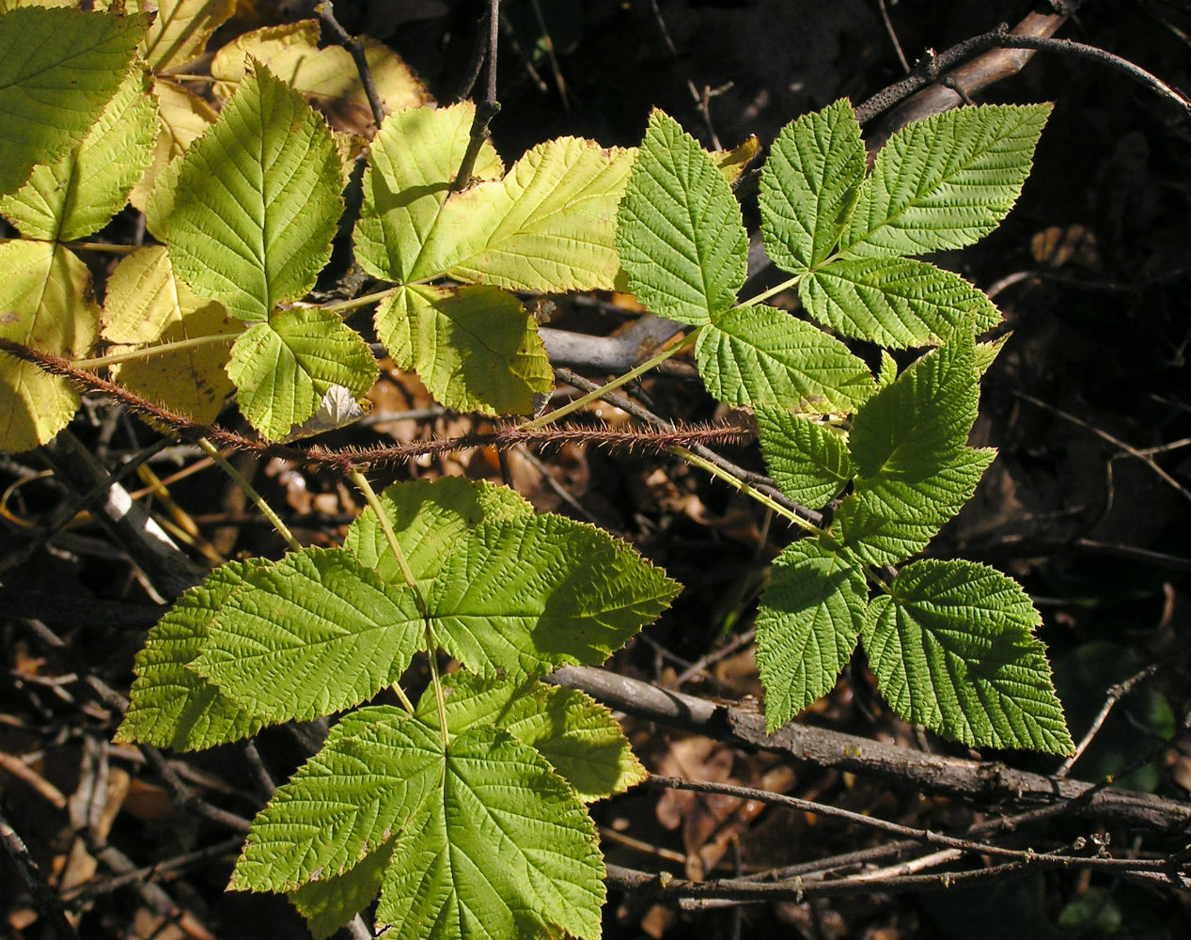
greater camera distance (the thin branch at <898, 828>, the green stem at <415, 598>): thin branch
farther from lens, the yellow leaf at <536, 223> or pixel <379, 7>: pixel <379, 7>
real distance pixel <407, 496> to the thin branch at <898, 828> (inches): 7
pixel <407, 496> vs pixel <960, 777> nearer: pixel <407, 496>
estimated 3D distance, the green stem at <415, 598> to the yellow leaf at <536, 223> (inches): 4
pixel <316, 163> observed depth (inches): 11
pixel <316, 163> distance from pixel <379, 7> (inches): 7
